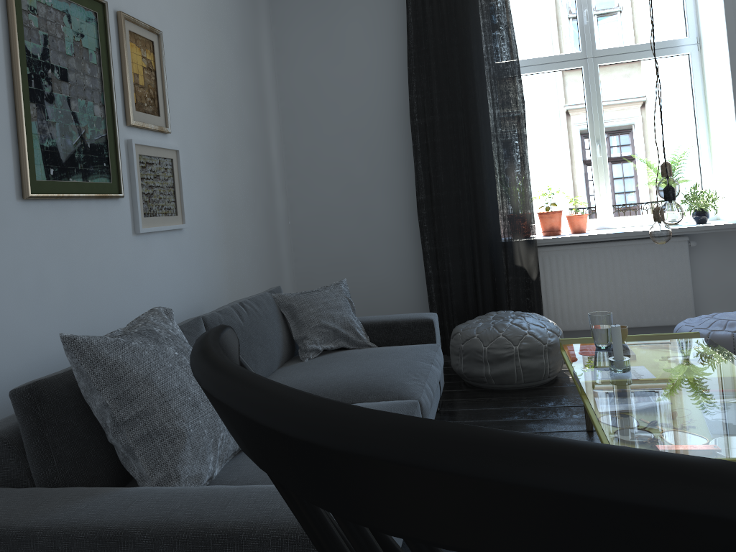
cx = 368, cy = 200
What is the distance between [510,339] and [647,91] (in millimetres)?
2389

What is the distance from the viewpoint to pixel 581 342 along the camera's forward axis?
8683mm

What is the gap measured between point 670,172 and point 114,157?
6.98 feet

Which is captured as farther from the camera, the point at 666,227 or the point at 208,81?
the point at 208,81

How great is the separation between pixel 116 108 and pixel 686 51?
4023mm

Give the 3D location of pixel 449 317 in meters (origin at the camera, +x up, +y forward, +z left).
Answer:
(-0.80, 4.34, -0.56)

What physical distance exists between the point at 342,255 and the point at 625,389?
560cm

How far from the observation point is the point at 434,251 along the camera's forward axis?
4426mm

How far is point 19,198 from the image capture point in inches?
81.3

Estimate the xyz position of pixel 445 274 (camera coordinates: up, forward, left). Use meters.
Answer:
(-0.51, 4.35, -0.54)

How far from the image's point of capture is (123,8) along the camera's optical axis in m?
2.79

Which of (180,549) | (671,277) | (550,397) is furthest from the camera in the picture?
(671,277)

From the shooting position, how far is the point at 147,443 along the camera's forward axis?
1559 millimetres

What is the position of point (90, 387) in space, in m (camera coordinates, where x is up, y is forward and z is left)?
(-0.46, 1.57, 0.69)

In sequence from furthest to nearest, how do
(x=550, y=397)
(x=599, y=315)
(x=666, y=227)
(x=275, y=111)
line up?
(x=275, y=111) → (x=550, y=397) → (x=599, y=315) → (x=666, y=227)

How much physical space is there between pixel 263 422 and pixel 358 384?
2352 mm

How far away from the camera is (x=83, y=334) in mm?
2313

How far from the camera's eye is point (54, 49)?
7.57ft

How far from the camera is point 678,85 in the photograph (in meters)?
4.69

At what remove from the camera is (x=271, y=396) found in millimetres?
256

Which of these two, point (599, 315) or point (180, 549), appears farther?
point (599, 315)

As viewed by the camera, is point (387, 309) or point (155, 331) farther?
point (387, 309)

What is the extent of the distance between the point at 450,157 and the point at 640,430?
6.19 meters
